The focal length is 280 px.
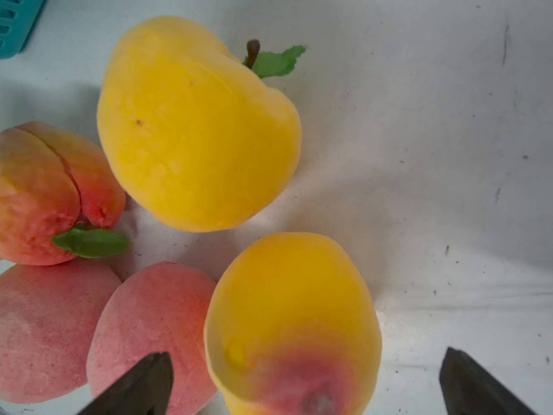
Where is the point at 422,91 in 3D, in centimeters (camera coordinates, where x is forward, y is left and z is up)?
(12.1, -6.6, 4.9)

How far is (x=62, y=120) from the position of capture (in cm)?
21.1

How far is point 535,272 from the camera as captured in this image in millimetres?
116

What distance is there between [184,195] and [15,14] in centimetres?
18.2

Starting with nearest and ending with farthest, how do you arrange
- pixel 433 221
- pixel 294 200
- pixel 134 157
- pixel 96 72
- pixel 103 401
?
1. pixel 103 401
2. pixel 134 157
3. pixel 433 221
4. pixel 294 200
5. pixel 96 72

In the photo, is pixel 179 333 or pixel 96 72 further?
pixel 96 72

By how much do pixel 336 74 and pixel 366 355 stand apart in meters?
0.116

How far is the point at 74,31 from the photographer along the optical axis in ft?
0.632

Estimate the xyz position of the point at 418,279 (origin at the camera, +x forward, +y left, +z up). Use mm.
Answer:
(136, -72, -34)

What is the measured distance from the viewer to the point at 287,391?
9.1 cm

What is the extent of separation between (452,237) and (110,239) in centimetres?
19.4

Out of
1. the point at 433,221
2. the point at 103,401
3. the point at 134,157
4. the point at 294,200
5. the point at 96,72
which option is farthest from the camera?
the point at 96,72

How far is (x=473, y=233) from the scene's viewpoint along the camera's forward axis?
0.403 feet

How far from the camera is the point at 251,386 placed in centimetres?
9.4

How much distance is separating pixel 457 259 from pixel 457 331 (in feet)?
0.115

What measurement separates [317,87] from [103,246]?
6.07 inches

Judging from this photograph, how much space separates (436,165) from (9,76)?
11.45 inches

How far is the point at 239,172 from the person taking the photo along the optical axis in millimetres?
99

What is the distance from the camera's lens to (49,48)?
0.203 meters

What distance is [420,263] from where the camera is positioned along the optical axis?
0.441 feet

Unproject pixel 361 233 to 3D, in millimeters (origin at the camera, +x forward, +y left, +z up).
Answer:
(143, -45, -13)

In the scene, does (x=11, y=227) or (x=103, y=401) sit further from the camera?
(x=11, y=227)

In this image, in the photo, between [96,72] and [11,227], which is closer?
[11,227]
